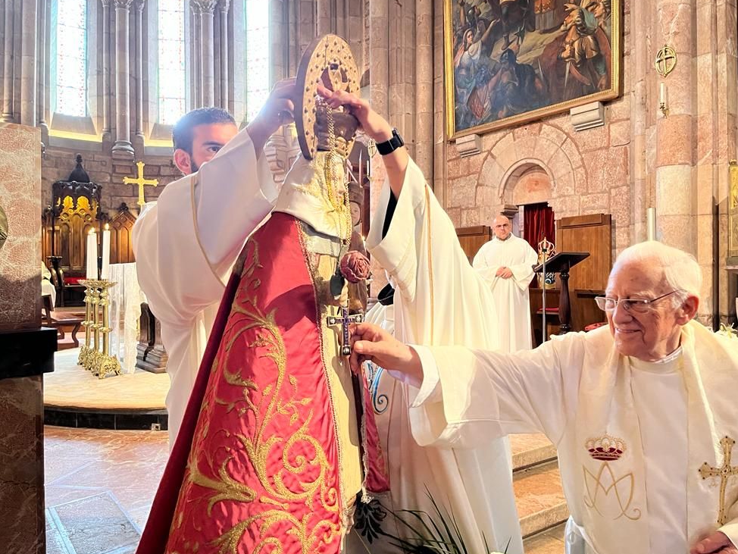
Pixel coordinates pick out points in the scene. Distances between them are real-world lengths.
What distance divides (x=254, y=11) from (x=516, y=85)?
33.4 ft

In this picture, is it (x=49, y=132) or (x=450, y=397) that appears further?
(x=49, y=132)

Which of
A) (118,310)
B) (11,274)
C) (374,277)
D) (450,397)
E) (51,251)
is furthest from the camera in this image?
(51,251)

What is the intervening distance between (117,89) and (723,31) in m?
14.7

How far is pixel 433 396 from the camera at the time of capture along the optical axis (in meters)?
1.52

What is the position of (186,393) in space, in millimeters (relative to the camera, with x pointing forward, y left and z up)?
(1751, 567, -362)

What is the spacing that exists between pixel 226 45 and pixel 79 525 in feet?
52.5

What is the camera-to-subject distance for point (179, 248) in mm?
1535

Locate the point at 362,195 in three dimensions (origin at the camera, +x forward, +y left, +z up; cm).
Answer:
(184, 2, 27)

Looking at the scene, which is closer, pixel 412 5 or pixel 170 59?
pixel 412 5

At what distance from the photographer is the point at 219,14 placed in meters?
16.3

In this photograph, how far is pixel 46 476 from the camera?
3387 mm

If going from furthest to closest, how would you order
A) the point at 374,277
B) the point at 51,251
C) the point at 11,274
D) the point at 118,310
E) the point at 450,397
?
the point at 51,251, the point at 374,277, the point at 118,310, the point at 11,274, the point at 450,397

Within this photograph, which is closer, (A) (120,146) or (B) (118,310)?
(B) (118,310)

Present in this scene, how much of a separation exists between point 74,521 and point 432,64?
1003 cm

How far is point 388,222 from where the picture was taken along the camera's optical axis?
1592 millimetres

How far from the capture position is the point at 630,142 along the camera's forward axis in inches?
323

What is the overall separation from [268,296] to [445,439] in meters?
0.65

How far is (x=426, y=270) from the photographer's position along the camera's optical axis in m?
1.64

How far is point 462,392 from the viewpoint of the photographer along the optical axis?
5.12ft

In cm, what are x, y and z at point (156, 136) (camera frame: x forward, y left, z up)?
(1650, 619, 410)

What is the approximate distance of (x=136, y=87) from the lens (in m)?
16.1

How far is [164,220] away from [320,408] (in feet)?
2.26
